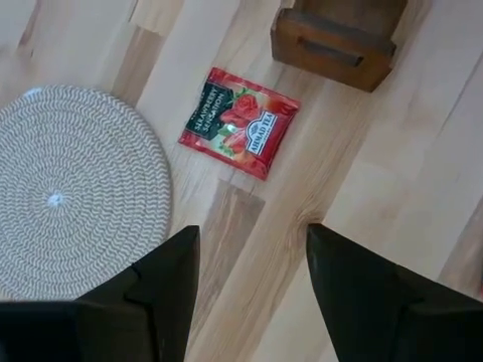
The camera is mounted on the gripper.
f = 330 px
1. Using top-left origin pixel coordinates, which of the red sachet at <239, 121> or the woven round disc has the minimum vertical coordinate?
the red sachet
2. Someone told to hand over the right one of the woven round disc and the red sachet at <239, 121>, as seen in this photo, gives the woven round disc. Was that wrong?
yes
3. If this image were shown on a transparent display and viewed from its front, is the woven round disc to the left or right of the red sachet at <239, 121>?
left
